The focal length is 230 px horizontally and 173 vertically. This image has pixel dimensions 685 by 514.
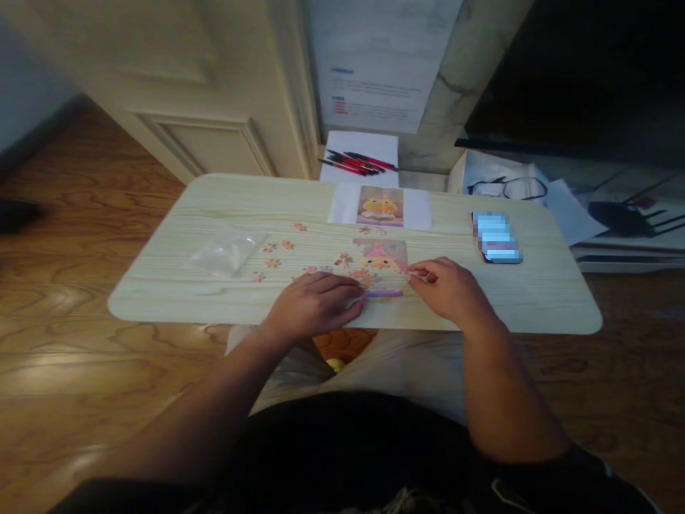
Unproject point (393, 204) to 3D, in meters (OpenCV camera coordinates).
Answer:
(0.110, -0.148, 0.472)

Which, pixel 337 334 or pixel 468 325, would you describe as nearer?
pixel 468 325

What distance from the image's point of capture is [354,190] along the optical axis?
560 millimetres

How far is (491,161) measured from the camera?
725 millimetres

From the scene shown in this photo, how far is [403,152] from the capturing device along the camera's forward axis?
0.76 m

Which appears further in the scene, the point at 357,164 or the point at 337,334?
the point at 337,334

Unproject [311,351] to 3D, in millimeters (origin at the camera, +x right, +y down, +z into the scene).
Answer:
(-64, 269, 498)

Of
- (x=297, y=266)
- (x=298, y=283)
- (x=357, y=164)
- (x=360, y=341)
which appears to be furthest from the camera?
(x=360, y=341)

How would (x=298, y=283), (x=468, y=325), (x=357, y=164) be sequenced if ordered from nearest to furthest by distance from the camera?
(x=468, y=325)
(x=298, y=283)
(x=357, y=164)

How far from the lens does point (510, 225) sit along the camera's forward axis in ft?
1.42

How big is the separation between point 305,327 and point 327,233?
22.7 cm

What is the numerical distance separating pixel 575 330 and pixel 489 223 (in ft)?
0.97

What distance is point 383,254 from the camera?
411mm

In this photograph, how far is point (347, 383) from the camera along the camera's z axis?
0.41 m

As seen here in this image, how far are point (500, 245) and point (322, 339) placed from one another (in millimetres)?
904

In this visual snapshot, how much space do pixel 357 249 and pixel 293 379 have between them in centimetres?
34.1

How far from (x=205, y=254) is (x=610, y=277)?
1.87m

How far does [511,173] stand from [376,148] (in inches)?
19.12

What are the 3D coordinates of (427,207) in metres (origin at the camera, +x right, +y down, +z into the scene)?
(0.184, -0.144, 0.469)

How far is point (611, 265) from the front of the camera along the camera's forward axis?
0.90m

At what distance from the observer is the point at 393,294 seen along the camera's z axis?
36.9 cm

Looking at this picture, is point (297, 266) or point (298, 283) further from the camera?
point (297, 266)

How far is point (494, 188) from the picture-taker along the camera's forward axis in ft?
2.21
